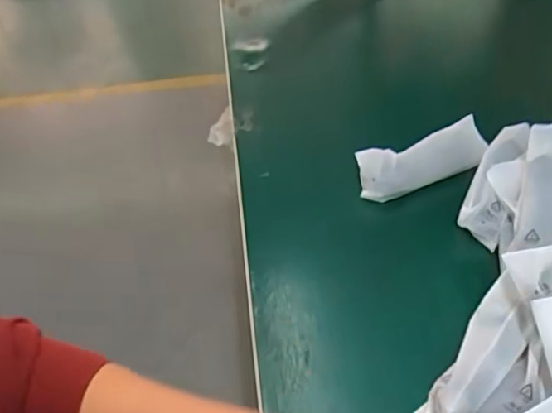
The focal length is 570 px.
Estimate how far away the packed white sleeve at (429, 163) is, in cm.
56.4
